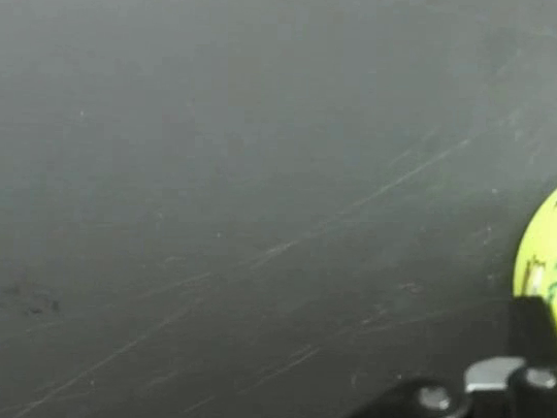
Query: camera to the spot at (312, 89) distance pls
(in inches)
Result: around 9 in
Query: The spot at (67, 260) — depth? (in inches)
Result: around 10 in
Query: Tell me the distance from the viewpoint to the spot at (234, 93). (in inches)
Result: around 10 in
Query: Report the depth value at the spot at (190, 298). (in inches)
Result: around 10 in
Query: Give me the range from the camera to the spot at (425, 331). (in inches)
Result: around 9 in
